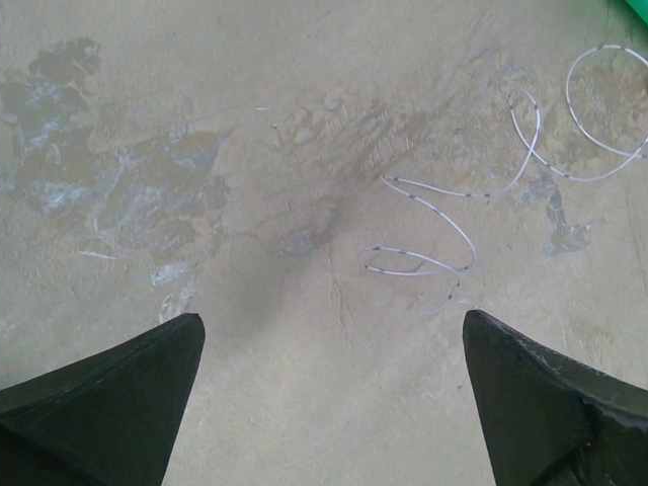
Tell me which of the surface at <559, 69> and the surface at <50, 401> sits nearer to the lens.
surface at <50, 401>
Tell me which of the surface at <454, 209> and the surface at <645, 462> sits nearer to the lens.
surface at <645, 462>
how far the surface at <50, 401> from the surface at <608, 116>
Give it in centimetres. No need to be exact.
34
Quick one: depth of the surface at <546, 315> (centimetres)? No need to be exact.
27
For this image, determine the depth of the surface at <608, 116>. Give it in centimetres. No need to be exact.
28
